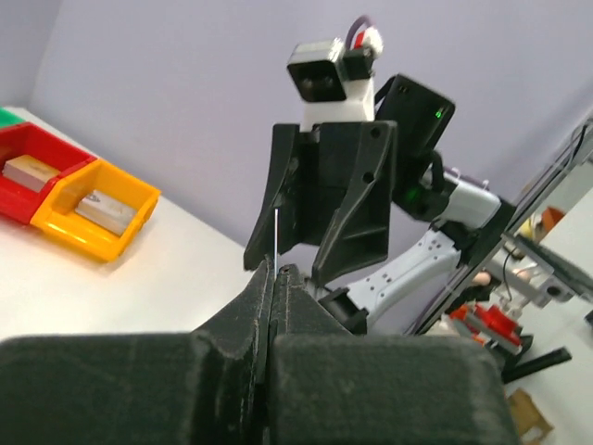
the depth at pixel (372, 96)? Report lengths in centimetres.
approx. 28.6 centimetres
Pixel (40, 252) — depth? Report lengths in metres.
approx. 0.494 metres
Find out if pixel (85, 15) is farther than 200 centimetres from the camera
no
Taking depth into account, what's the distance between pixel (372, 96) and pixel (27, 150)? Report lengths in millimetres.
approx. 619 millimetres
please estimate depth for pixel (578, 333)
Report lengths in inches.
approx. 95.9 inches
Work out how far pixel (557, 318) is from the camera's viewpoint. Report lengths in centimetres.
approx. 264.7 centimetres
